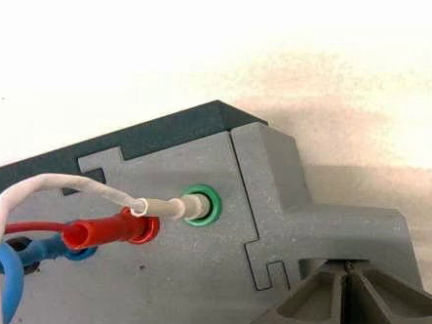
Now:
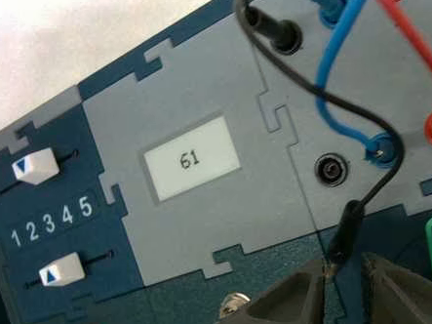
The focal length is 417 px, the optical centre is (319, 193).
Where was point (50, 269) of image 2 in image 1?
out of view
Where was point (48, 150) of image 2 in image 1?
out of view
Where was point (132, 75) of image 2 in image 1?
out of view
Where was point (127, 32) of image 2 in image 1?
out of view
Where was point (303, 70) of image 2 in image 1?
[37, 294]
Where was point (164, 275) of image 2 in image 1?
out of view
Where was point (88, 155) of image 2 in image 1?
out of view
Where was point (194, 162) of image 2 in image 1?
out of view
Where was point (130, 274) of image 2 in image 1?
out of view
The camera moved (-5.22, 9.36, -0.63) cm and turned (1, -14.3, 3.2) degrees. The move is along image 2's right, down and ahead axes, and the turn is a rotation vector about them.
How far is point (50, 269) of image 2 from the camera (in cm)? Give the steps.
In image 1: out of view, so can't triangulate
Depth ≈ 21.4 cm
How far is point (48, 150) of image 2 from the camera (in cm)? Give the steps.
In image 1: out of view, so can't triangulate
Depth ≈ 21.9 cm
